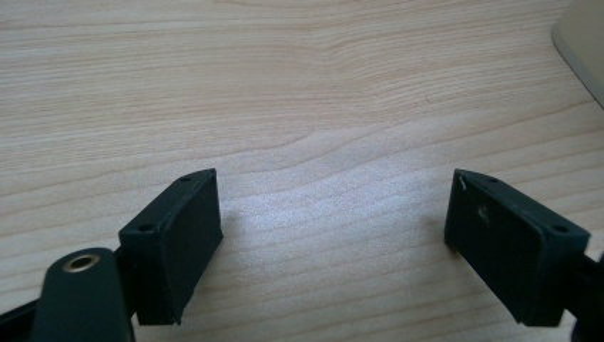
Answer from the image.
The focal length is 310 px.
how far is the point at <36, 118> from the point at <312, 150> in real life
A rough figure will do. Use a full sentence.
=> Going straight from the point at <312, 150> to the point at <36, 118> covers 0.12 m.
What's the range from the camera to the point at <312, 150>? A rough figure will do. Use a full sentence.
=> In this image, the depth of the point at <312, 150> is roughly 0.12 m.
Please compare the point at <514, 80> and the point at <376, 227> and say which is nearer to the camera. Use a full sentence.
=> Between the point at <376, 227> and the point at <514, 80>, the nearer to the camera turns out to be the point at <376, 227>.
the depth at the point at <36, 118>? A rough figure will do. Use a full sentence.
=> The point at <36, 118> is at a depth of 0.13 m.
